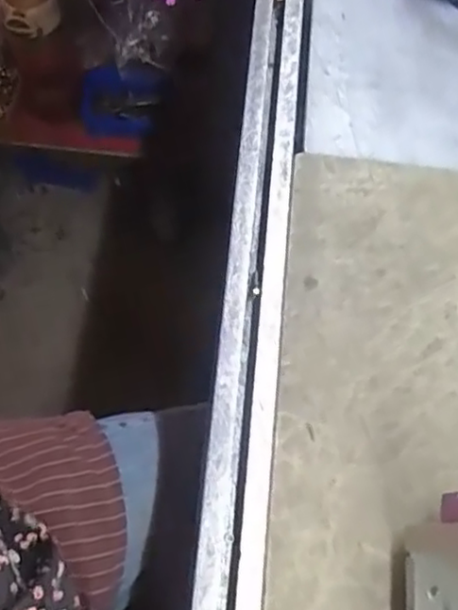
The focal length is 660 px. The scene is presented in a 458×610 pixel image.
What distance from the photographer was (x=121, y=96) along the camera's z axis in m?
1.051

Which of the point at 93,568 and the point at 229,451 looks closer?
the point at 229,451

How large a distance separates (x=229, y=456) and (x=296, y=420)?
0.157 ft

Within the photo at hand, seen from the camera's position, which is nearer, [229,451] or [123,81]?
[229,451]

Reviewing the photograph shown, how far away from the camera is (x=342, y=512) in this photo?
414 mm

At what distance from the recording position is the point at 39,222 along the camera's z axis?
1.286m

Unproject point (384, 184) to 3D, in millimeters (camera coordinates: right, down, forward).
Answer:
(115, -90, 488)

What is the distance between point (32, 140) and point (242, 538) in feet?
2.699

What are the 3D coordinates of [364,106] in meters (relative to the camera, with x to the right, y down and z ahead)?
(0.106, -0.157, 0.511)

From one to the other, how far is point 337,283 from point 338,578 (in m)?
0.183

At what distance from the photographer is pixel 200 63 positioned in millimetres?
988

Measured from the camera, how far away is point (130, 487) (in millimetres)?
507

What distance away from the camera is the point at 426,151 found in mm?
504

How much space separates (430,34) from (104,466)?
43.2 cm

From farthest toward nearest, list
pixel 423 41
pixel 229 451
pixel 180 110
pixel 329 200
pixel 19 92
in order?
pixel 180 110 → pixel 19 92 → pixel 423 41 → pixel 329 200 → pixel 229 451

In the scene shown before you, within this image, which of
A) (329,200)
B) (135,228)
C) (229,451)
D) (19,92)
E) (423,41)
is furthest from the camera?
(135,228)

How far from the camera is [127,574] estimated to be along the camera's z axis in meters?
0.505

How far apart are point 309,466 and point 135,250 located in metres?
0.885

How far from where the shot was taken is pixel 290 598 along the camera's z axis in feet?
1.308

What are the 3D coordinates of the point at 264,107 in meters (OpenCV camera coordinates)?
(0.028, -0.153, 0.501)

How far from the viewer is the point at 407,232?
0.477m

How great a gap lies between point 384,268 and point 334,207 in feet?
0.184

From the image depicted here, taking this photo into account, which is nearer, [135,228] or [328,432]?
[328,432]
